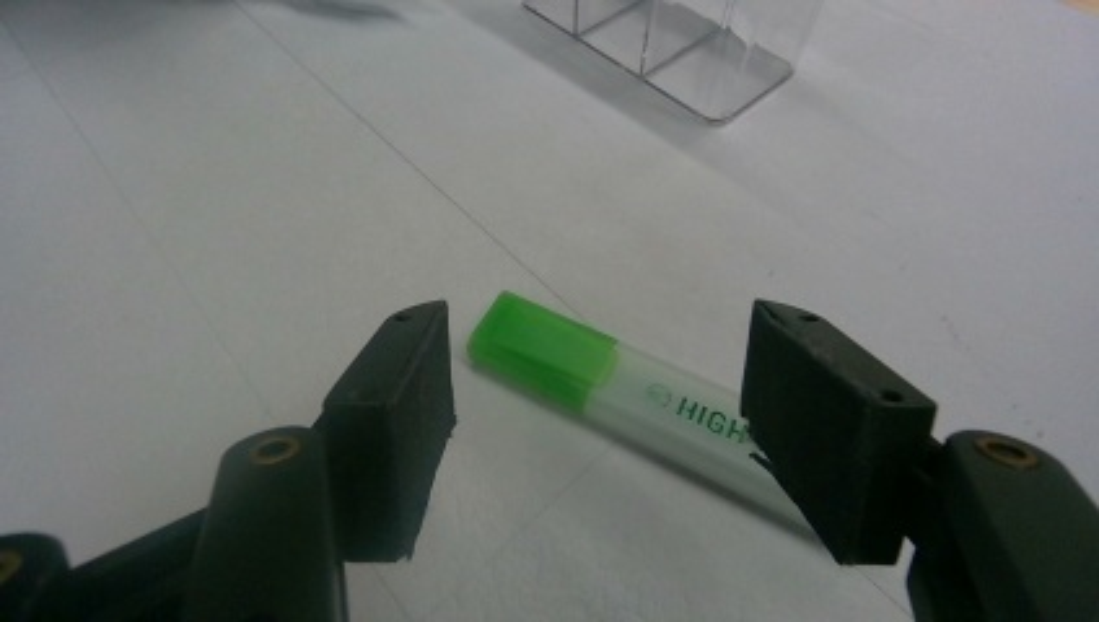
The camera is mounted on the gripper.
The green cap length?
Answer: 1.6 inches
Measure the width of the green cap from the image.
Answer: 0.9 inches
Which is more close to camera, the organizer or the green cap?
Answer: the green cap
